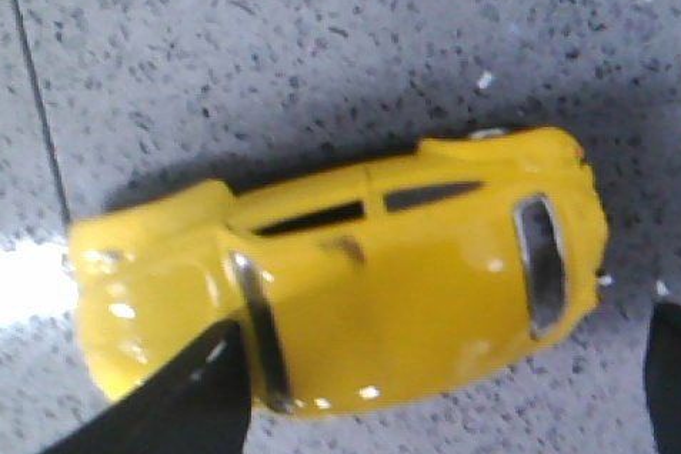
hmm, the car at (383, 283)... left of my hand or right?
left
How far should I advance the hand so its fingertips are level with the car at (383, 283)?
approx. 0.2 inches
